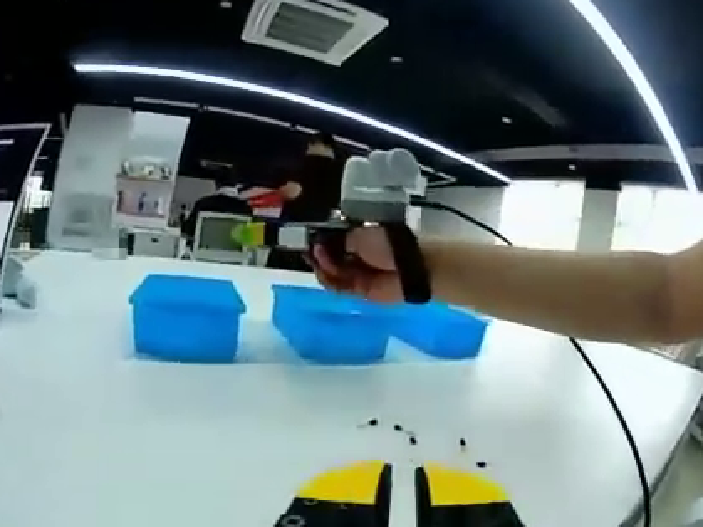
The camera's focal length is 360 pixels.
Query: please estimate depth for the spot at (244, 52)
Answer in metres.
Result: 2.910
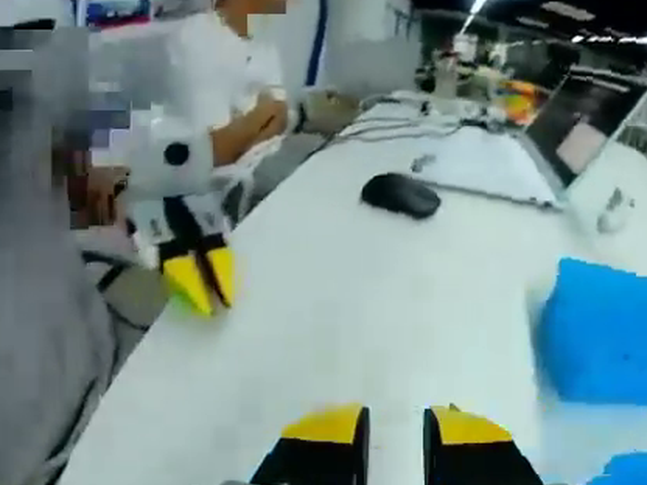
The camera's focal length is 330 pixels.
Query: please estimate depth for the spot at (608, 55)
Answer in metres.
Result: 2.784
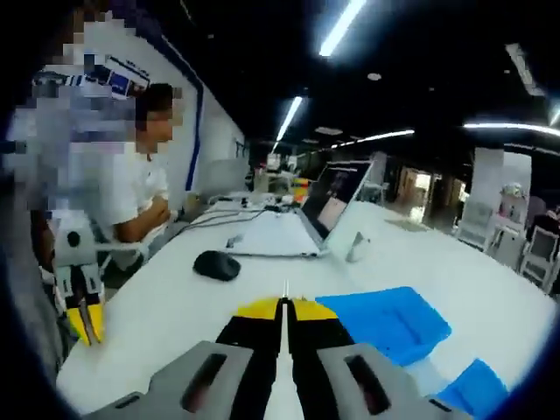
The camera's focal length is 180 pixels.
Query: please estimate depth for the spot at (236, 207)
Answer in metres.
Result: 0.859
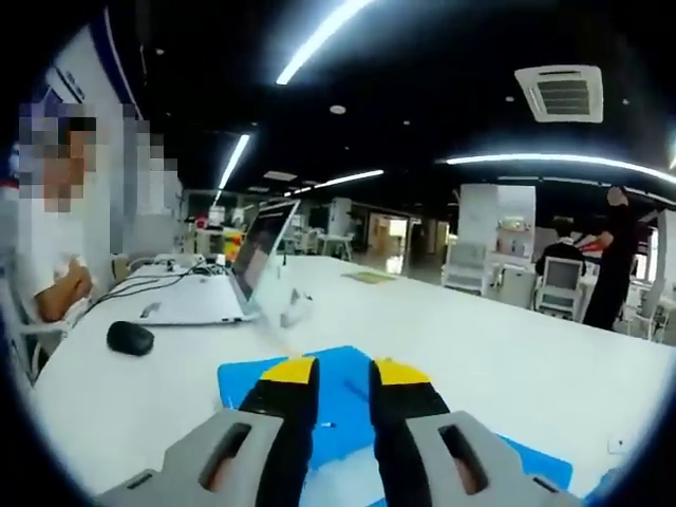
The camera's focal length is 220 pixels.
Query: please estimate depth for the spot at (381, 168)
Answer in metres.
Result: 4.435
